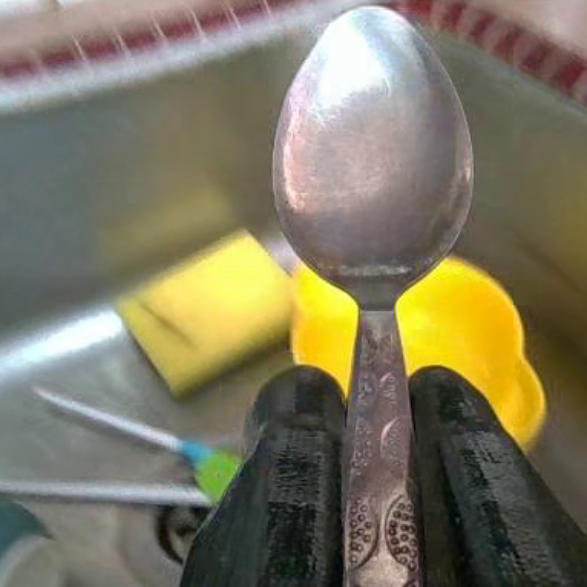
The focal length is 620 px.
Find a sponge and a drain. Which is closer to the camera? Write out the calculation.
Sponge: pixel (210, 310), depth ≈ 34.0 cm
Drain: pixel (166, 535), depth ≈ 29.2 cm
Compare the depths: 29.2 < 34.0
Closer to the camera: drain
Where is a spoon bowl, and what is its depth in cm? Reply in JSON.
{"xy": [370, 141], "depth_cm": 11.3}
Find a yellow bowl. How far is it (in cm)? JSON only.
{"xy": [480, 331], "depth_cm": 28.8}
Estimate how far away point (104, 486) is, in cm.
30.5
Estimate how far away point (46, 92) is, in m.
0.27
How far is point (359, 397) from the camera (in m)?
0.09
